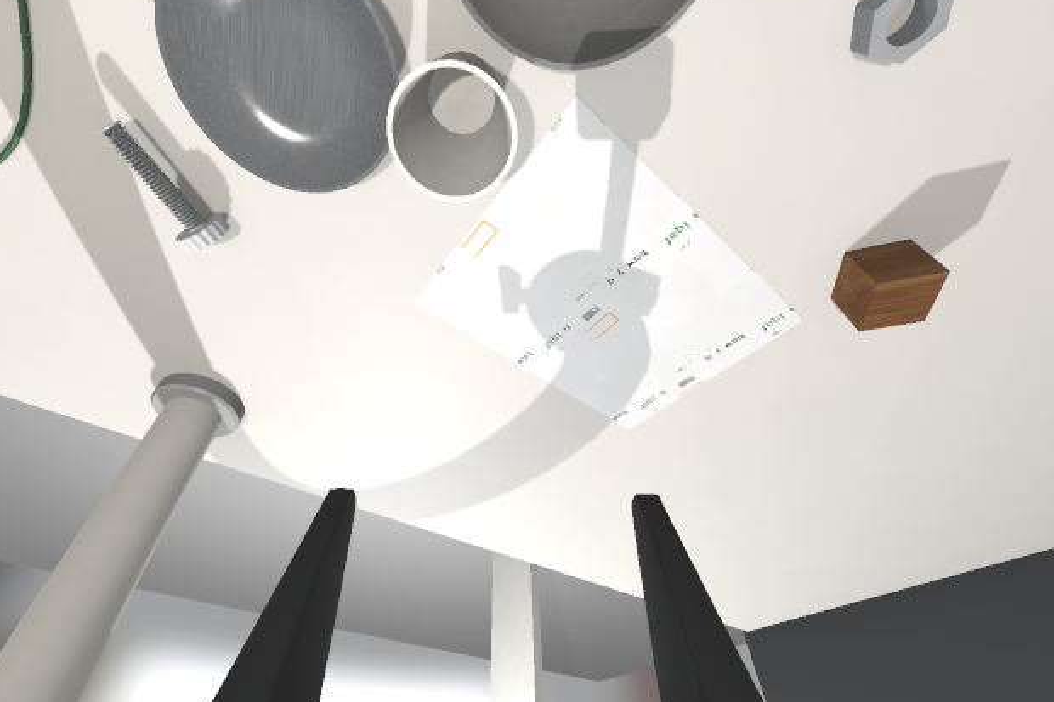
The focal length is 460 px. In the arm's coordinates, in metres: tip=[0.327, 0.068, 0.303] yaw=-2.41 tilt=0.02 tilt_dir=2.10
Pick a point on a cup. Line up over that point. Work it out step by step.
Cup: pixel (453, 128)
Spot straight below the gripper: (501, 151)
Error right in the image ≈ -0.033 m
Error up in the image ≈ 0.015 m
Image right, in the arm's axes = (cos(yaw), sin(yaw)) = (cos(-2.41), sin(-2.41)) = (-0.744, -0.668)
Image up, in the arm's axes = (-sin(yaw), cos(yaw)) = (0.668, -0.744)
Move = error right · image right + error up · image up = -0.033 · (-0.744, -0.668) + 0.015 · (0.668, -0.744) = (0.035, 0.011) m
Goal = tip + move = (0.327, 0.068) + (0.035, 0.011) = (0.362, 0.079) m
Distance to move = √(0.035² + 0.011²) = 0.037 m
Lined up before moving (within 0.02 m)? 0.037 ≥ 0.02, so no
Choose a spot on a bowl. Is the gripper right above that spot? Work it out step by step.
Bowl: pixel (276, 53)
Spot straight below the gripper: (501, 151)
Error right in the image ≈ -0.140 m
Error up in the image ≈ 0.055 m
Image right, in the arm's axes = (cos(yaw), sin(yaw)) = (cos(-2.41), sin(-2.41)) = (-0.744, -0.668)
Image up, in the arm's axes = (-sin(yaw), cos(yaw)) = (0.668, -0.744)
Move = error right · image right + error up · image up = -0.140 · (-0.744, -0.668) + 0.055 · (0.668, -0.744) = (0.141, 0.053) m
Goal = tip + move = (0.327, 0.068) + (0.141, 0.053) = (0.468, 0.121) m
Distance to move = √(0.141² + 0.053²) = 0.151 m
Lined up (within 0.02 m)? 0.151 ≥ 0.02, so no
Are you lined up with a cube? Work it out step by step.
Cube: pixel (888, 284)
Spot straight below the gripper: (501, 151)
Error right in the image ≈ 0.292 m
Error up in the image ≈ -0.073 m
Image right, in the arm's axes = (cos(yaw), sin(yaw)) = (cos(-2.41), sin(-2.41)) = (-0.744, -0.668)
Image up, in the arm's axes = (-sin(yaw), cos(yaw)) = (0.668, -0.744)
Move = error right · image right + error up · image up = 0.292 · (-0.744, -0.668) + (-0.073) · (0.668, -0.744) = (-0.266, -0.141) m
Goal = tip + move = (0.327, 0.068) + (-0.266, -0.141) = (0.061, -0.073) m
Distance to move = √((-0.266)² + (-0.141)²) = 0.301 m
Lined up (within 0.02 m)? 0.301 ≥ 0.02, so no
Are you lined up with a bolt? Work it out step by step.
Bolt: pixel (152, 174)
Spot straight below the gripper: (501, 151)
Error right in the image ≈ -0.243 m
Error up in the image ≈ -0.013 m
Image right, in the arm's axes = (cos(yaw), sin(yaw)) = (cos(-2.41), sin(-2.41)) = (-0.744, -0.668)
Image up, in the arm's axes = (-sin(yaw), cos(yaw)) = (0.668, -0.744)
Move = error right · image right + error up · image up = -0.243 · (-0.744, -0.668) + (-0.013) · (0.668, -0.744) = (0.172, 0.172) m
Goal = tip + move = (0.327, 0.068) + (0.172, 0.172) = (0.499, 0.240) m
Distance to move = √(0.172² + 0.172²) = 0.243 m
Lined up (within 0.02 m)? 0.243 ≥ 0.02, so no
